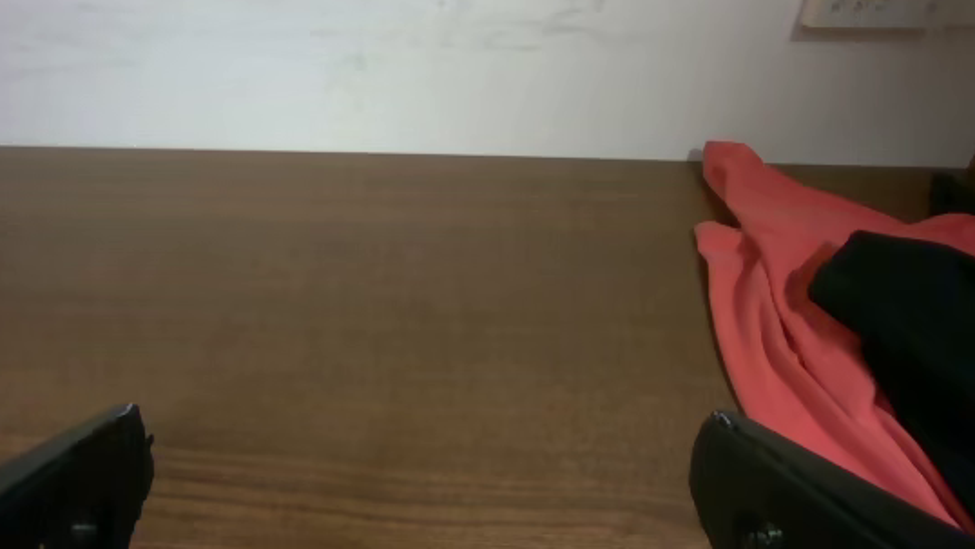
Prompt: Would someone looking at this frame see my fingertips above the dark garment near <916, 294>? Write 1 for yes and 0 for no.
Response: 0

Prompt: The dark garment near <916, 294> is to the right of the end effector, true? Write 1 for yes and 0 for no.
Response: 1

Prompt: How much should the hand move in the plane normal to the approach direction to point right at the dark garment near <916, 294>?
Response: 28.4 cm to the right; 10.6 cm down

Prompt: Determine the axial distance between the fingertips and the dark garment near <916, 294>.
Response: Roughly 21.7 cm

